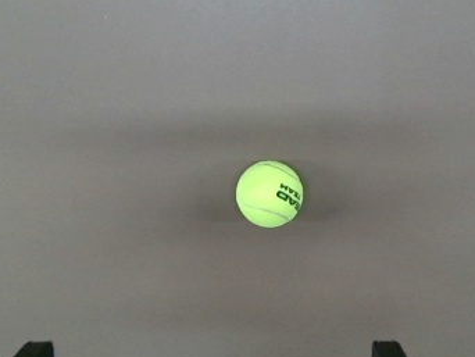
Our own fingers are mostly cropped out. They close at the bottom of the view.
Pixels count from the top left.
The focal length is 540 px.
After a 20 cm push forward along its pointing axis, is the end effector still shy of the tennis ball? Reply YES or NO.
YES

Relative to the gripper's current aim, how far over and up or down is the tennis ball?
Slide 2.8 cm right and 0.1 cm up.

